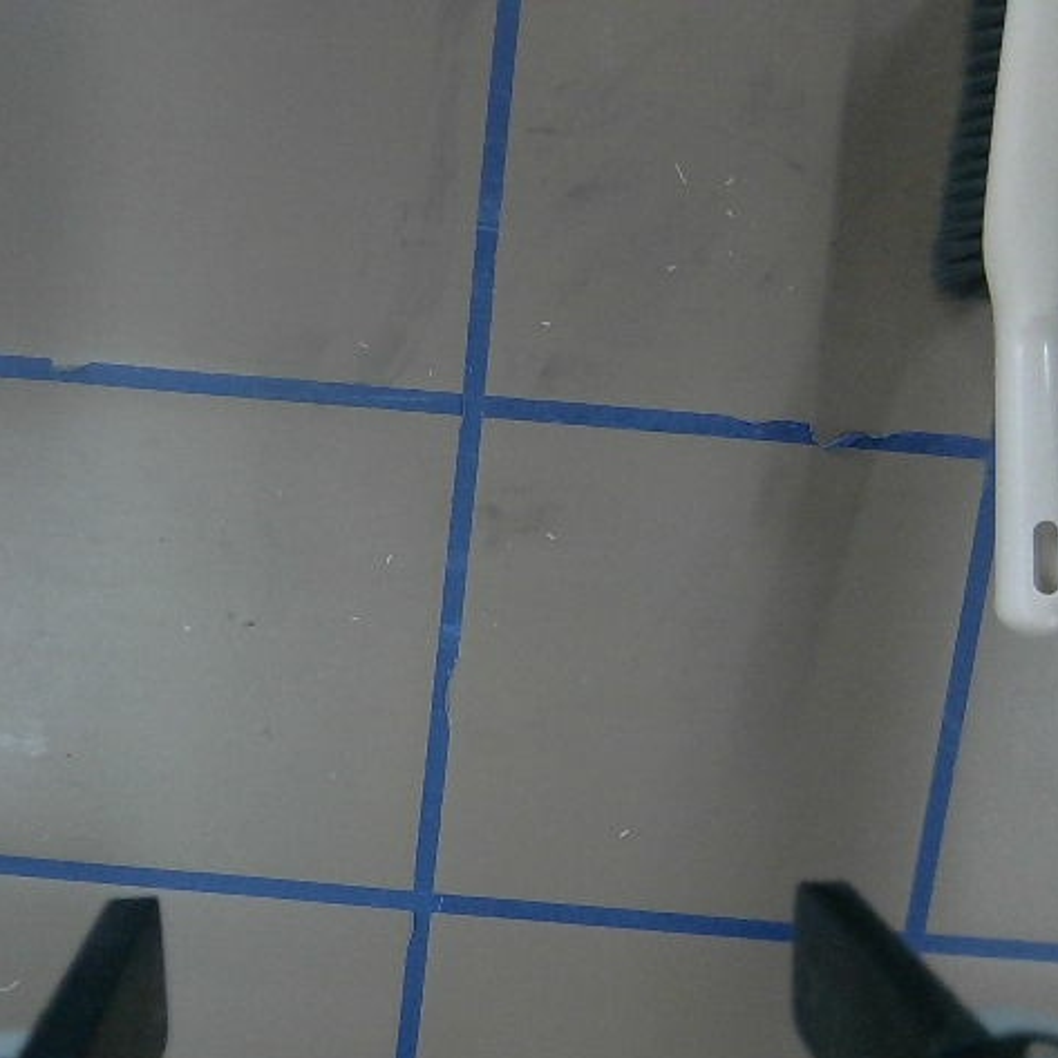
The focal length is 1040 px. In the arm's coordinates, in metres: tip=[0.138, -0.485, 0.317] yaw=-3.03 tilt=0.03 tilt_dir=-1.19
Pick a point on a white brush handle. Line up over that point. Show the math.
White brush handle: at (1052, 50)
Spot straight below the gripper: (430, 610)
Offset right in the picture: about 0.235 m
Offset up in the picture: about 0.217 m
Picture right, in the arm's axes = (cos(yaw), sin(yaw)) = (cos(-3.03), sin(-3.03)) = (-0.994, -0.111)
Picture up, in the arm's axes = (-sin(yaw), cos(yaw)) = (0.111, -0.994)
Move = offset right * picture right + offset up * picture up = 0.235 * (-0.994, -0.111) + 0.217 * (0.111, -0.994) = (-0.210, -0.242) m
Goal = tip + move = (0.138, -0.485) + (-0.210, -0.242) = (-0.072, -0.727) m
Length of the move = sqrt((-0.210)^2 + (-0.242)^2) = 0.320 m
Lined up before the move (within 0.02 m)? 0.320 >= 0.02, so no
